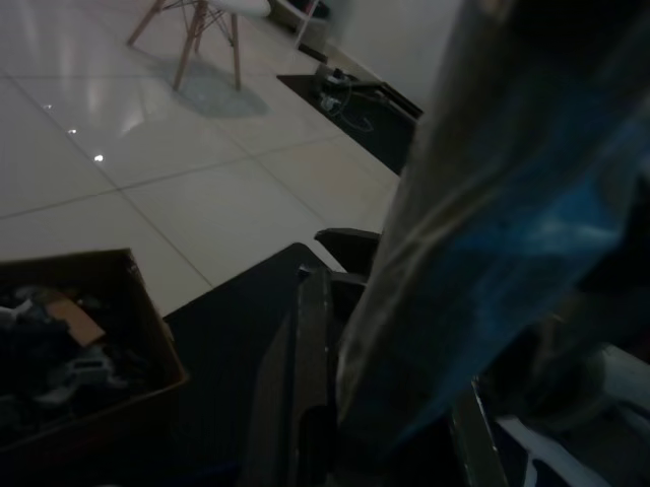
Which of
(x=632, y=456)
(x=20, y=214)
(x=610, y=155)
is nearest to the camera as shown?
(x=610, y=155)

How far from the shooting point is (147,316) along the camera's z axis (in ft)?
2.10

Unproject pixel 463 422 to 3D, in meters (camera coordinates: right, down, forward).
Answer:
(0.022, 0.028, 0.064)

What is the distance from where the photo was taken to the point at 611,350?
0.665 ft

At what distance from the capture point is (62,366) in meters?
0.55

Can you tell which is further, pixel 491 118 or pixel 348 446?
pixel 348 446

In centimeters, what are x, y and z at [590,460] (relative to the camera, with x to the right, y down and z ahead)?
(14.8, 12.1, 22.2)

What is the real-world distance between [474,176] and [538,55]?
0.01 m

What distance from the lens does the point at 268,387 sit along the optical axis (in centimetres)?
6.8

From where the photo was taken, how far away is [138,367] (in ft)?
2.02

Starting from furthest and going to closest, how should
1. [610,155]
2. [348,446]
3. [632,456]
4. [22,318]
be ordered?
[22,318] > [632,456] > [348,446] > [610,155]

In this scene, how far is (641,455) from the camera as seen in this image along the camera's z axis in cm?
20.7

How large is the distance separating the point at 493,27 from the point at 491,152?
12mm

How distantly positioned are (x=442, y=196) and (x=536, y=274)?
0.01 m

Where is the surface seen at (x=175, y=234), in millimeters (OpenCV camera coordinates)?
(-371, -22, 1000)

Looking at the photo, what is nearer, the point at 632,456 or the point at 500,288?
the point at 500,288

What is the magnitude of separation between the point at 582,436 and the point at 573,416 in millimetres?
24

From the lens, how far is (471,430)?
0.206 feet

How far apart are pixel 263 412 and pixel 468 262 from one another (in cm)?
4.0

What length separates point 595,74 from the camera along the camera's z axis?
1.39 inches

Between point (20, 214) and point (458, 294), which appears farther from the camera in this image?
point (20, 214)

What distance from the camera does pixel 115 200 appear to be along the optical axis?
0.99m

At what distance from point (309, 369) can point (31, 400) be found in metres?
0.62
